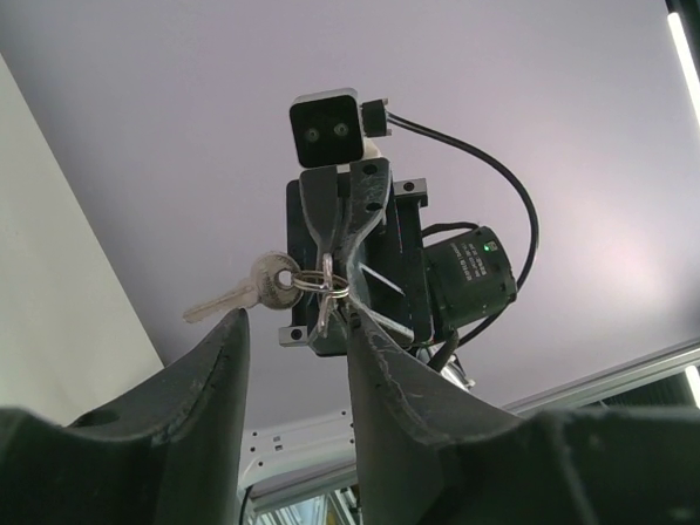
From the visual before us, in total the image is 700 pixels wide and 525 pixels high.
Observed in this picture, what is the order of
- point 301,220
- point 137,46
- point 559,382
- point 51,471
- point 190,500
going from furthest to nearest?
point 559,382, point 137,46, point 301,220, point 190,500, point 51,471

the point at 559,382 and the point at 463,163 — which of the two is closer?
the point at 463,163

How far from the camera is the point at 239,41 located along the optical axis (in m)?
0.780

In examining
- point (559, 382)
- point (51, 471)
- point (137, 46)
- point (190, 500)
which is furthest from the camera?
point (559, 382)

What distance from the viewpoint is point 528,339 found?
889 mm

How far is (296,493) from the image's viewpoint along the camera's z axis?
37.31 inches

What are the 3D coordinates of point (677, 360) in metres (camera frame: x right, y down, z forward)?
(0.537, 0.161, 0.881)

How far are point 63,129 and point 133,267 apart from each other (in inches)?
10.24

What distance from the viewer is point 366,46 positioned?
2.578ft

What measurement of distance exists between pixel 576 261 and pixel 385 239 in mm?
691

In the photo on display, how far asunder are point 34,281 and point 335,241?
0.549m

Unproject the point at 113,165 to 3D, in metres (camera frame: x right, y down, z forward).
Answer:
(-0.402, -0.164, 0.817)

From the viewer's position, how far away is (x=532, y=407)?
2.929 ft

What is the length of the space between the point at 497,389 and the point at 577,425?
36.59 inches

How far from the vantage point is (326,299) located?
0.179 m

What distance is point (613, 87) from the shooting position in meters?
0.805

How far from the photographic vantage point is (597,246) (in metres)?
0.855

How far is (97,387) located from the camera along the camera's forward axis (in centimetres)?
64.2

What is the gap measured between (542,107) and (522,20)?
0.437ft

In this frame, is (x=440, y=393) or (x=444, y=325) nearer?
(x=440, y=393)

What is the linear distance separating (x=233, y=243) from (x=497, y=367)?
50.4cm

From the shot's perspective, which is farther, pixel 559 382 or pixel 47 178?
pixel 559 382

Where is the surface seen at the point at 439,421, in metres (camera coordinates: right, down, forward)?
(0.012, 0.022, 0.071)
